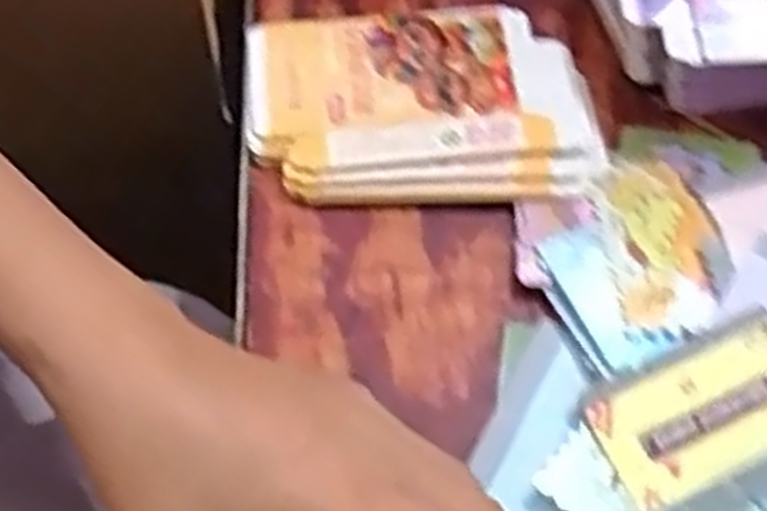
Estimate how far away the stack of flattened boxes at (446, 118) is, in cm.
47.7
